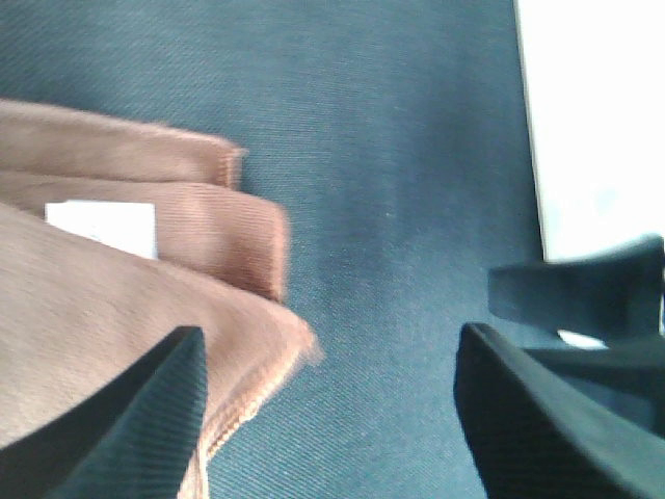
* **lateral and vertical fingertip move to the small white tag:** 80 mm left / 1 mm up
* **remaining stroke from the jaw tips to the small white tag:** 89 mm
